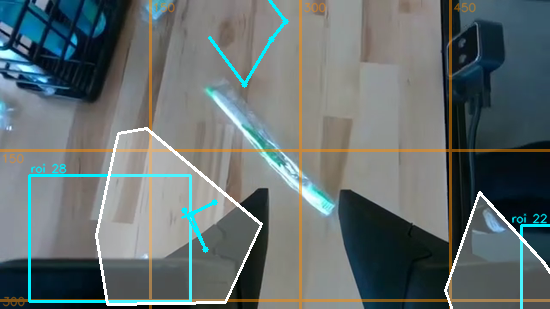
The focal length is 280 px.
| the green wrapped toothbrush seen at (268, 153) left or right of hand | left |
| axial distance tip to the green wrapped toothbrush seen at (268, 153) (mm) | 171 |
